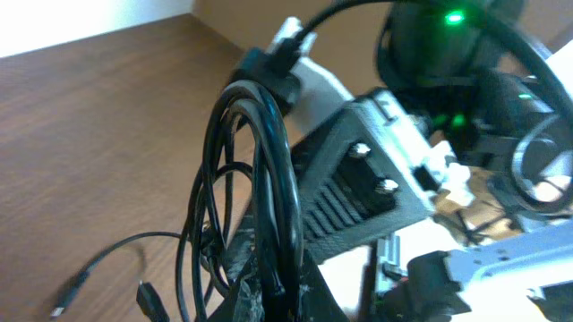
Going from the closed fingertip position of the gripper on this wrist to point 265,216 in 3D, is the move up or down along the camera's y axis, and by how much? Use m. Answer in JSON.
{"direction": "up", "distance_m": 0.018}

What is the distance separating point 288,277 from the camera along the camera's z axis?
7.9 cm

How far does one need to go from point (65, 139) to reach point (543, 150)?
566 mm

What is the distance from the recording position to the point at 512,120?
0.636ft

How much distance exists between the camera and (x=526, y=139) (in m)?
0.190

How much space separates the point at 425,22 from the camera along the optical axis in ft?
0.563

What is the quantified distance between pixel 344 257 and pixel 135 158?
1.347 feet

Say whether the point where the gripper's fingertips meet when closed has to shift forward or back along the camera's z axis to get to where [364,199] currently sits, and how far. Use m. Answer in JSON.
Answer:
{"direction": "forward", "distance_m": 0.040}

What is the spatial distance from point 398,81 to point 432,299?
32.2cm

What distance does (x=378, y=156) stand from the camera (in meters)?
0.136

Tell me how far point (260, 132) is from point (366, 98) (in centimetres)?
7.7

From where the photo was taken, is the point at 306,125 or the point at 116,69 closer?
the point at 306,125

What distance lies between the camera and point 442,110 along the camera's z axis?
8.20 inches

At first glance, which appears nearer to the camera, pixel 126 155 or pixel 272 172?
pixel 272 172

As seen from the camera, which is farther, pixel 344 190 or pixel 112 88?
pixel 112 88

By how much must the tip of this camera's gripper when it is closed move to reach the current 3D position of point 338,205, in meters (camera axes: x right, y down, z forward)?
(0.024, -0.014, 0.037)

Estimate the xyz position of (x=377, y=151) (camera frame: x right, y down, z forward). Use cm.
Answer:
(4.2, -0.5, 13.5)

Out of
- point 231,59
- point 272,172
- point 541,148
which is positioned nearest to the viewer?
point 272,172

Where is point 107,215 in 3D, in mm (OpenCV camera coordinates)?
(-245, 73, 394)

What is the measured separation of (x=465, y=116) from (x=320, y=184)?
14.1cm

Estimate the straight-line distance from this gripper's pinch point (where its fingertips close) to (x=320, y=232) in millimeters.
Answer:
39

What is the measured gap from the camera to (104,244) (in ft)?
1.213

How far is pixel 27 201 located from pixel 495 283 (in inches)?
23.17

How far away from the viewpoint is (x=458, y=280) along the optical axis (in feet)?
1.222

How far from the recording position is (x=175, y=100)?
611 mm

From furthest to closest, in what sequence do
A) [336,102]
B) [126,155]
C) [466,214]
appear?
[466,214] > [126,155] > [336,102]

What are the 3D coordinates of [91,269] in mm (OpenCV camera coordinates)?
(-234, 130, 345)
